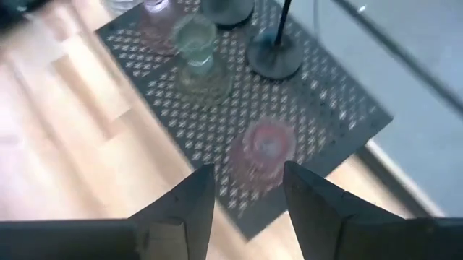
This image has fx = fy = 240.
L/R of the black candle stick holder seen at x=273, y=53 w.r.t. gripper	right
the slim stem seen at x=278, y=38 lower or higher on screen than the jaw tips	higher
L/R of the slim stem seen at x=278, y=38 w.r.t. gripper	right
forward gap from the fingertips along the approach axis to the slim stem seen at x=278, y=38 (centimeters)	18.0
